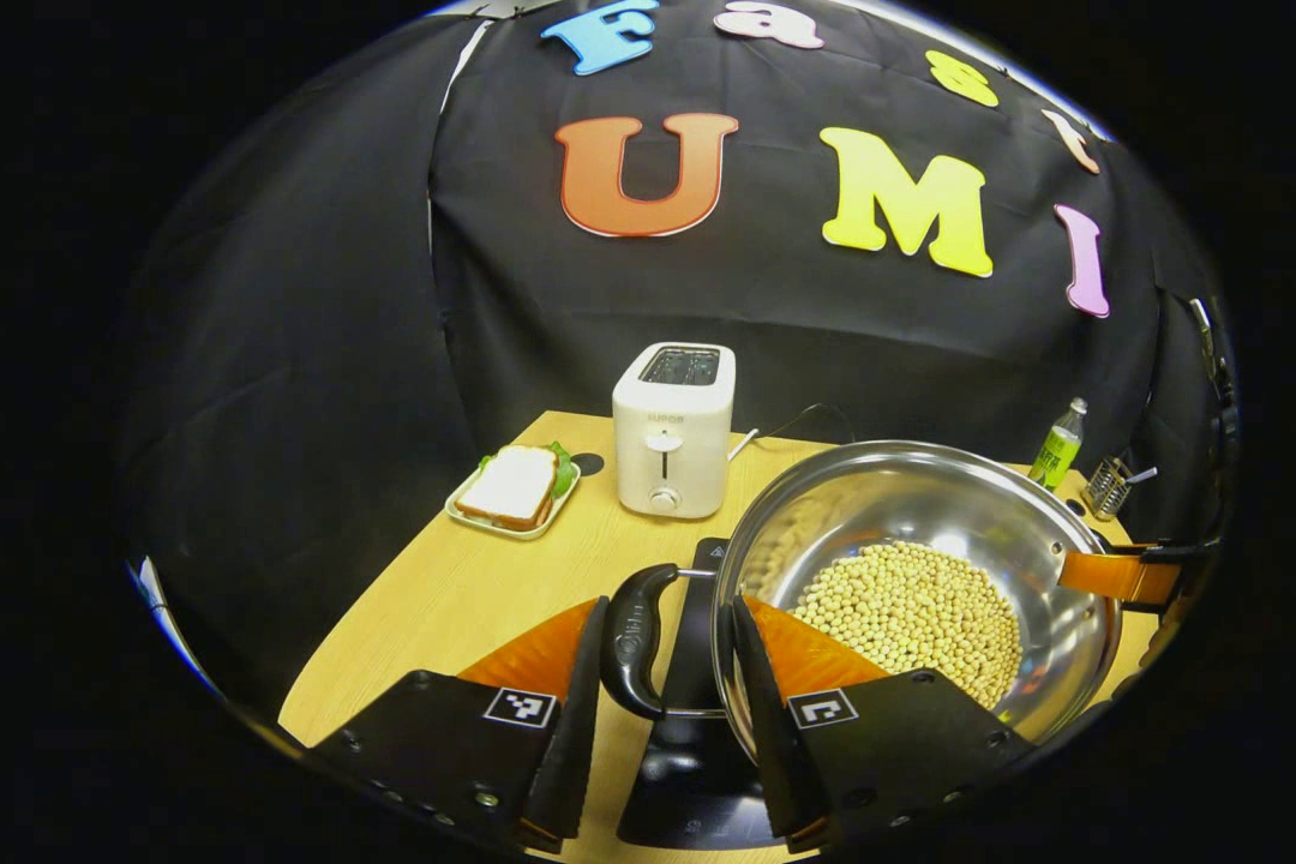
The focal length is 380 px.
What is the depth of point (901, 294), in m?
0.543
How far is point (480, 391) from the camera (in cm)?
69.1
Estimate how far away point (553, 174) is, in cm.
47.4
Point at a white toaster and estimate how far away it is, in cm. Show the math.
Location: (672, 394)
Edges: (615, 424), (728, 434)
Apparent span = √((728 - 615)² + (434 - 424)²) = 113 px
True span ≈ 10.9 cm
Distance from the camera = focal length × true span / apparent span = 380 × 10.9 / 113 = 36.7 cm
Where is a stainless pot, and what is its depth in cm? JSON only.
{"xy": [881, 490], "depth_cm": 21.9}
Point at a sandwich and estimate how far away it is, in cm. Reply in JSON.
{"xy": [508, 499], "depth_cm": 37.9}
